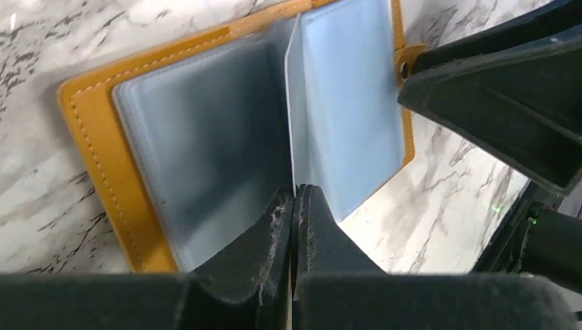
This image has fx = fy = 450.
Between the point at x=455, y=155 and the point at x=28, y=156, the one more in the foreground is the point at x=28, y=156.
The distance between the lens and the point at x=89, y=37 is 5.2 in.
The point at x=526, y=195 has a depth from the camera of 15.6 in.
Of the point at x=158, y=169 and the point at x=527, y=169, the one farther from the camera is the point at x=527, y=169.
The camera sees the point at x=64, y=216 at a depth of 5.5 in.
